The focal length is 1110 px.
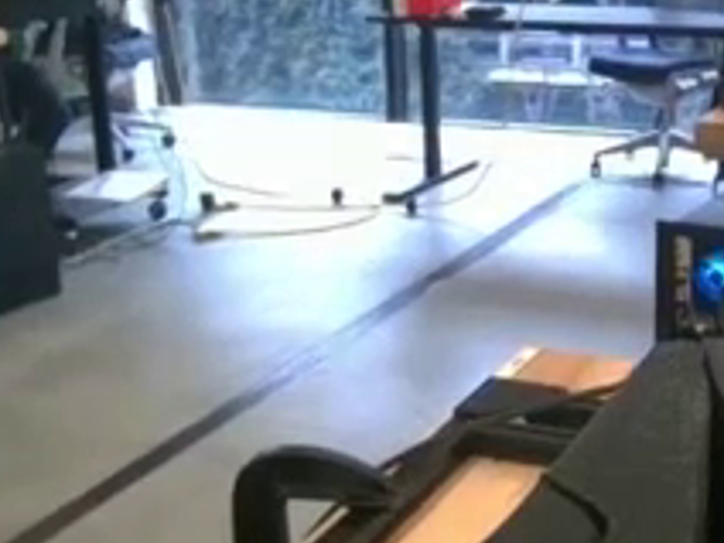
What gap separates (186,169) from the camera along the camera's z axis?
5.159 m

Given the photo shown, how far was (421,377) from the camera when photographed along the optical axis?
3013mm

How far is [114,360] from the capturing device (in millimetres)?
3339

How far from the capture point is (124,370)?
128.99 inches

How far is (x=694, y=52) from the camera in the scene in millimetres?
4260

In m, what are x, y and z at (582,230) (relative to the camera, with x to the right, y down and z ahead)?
(0.837, -0.153, 4.144)

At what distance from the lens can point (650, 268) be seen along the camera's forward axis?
144.80 inches

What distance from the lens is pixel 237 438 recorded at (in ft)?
9.176

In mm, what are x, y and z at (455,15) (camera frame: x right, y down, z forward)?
(387, -1048, 4509)

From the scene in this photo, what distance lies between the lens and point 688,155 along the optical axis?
472.2 cm

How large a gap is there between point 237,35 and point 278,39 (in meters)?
0.254

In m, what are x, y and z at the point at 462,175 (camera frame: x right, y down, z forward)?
(0.454, -0.423, 4.913)

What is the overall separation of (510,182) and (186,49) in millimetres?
2119

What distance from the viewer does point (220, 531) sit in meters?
2.398

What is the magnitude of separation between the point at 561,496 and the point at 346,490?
0.604 meters
